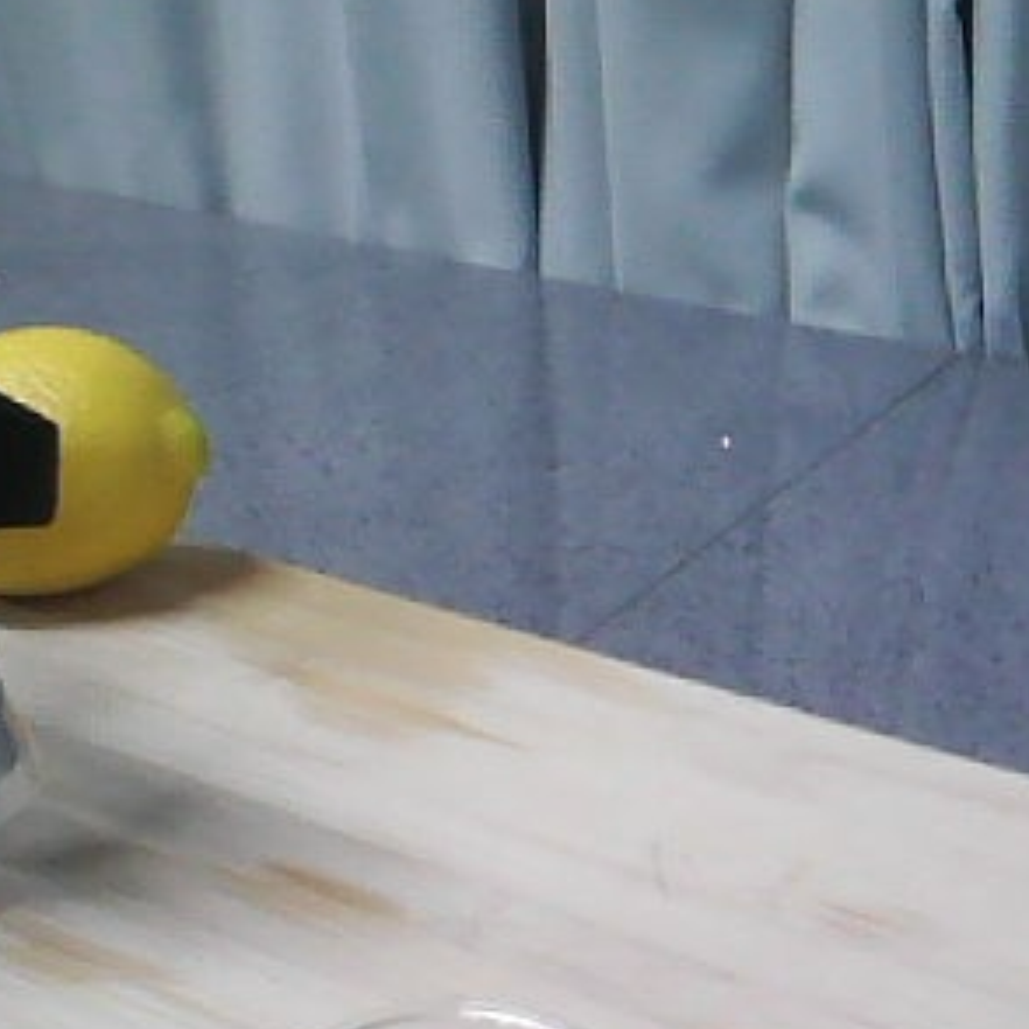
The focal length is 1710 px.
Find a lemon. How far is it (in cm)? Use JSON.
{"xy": [138, 449], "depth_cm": 42.6}
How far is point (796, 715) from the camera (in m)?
0.41
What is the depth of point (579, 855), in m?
0.36
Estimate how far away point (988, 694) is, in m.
0.45
